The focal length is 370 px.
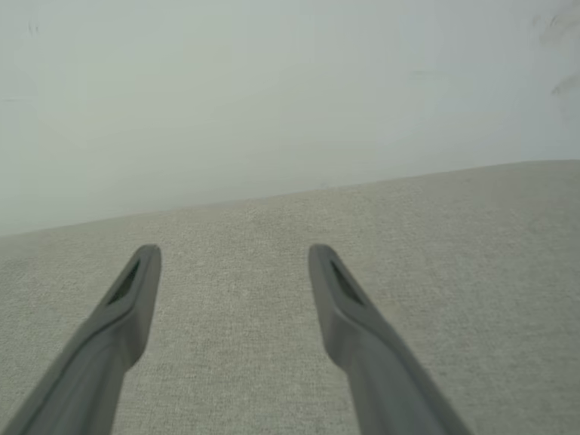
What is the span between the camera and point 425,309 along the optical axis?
272 mm

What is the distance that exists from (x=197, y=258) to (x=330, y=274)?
278 millimetres

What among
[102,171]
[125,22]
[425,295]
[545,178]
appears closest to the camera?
[425,295]

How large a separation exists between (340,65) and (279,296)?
0.393 meters

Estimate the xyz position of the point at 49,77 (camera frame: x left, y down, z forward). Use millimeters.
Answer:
(391, -232, 550)

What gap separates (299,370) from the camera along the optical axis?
0.780 ft

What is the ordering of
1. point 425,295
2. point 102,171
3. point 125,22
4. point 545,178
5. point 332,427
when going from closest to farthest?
1. point 332,427
2. point 425,295
3. point 545,178
4. point 125,22
5. point 102,171

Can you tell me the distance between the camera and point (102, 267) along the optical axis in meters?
0.359

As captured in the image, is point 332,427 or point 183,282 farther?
point 183,282

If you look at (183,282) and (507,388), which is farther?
(183,282)

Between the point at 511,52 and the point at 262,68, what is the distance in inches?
13.48

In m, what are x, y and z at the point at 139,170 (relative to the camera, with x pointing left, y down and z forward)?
(0.275, -0.087, 0.642)

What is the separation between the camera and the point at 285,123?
0.600 meters

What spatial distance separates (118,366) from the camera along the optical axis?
0.230ft

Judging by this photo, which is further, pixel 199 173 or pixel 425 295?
pixel 199 173

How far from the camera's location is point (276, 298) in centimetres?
29.4

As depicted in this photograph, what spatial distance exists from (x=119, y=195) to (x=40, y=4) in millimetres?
328

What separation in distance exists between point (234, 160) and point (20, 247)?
0.357 metres

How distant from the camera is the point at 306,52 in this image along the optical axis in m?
0.545

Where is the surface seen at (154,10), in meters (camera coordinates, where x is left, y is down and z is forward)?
(0.191, -0.297, 0.507)

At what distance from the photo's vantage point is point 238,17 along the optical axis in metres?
0.518

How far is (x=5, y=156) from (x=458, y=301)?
0.765 m

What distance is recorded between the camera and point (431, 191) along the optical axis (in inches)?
16.39
